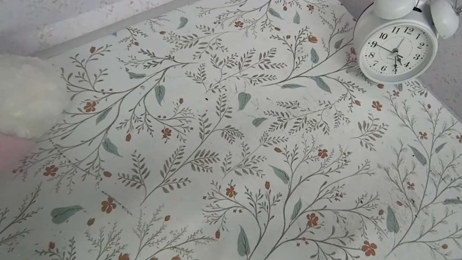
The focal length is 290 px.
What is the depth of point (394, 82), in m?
0.43
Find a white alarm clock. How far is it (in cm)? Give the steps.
Pixel: (402, 24)
Edges: (373, 3), (436, 50)
Span in the image = sqrt((436 - 373)^2 + (50 - 3)^2) = 79 px
Actual span: about 10.6 cm
Depth = focal length * actual span / span in the image = 290 * 10.6 / 79 = 38.9 cm
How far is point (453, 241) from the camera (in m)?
0.36
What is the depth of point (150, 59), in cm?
41.5
